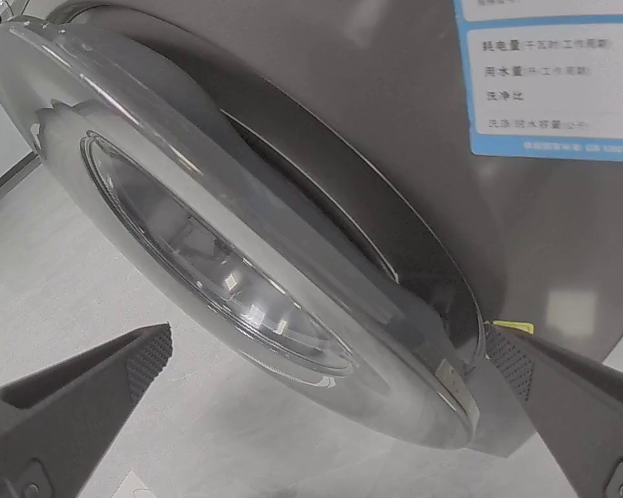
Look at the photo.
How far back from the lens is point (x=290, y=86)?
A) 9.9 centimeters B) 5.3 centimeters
A
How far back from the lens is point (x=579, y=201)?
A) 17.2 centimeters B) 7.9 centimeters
B
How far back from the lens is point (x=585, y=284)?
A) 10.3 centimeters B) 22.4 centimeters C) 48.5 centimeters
A
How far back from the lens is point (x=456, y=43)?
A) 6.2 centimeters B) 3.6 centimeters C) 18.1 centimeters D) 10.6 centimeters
A
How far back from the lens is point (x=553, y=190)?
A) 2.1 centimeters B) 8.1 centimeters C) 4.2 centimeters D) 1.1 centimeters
B
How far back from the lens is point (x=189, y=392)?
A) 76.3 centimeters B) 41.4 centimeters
A
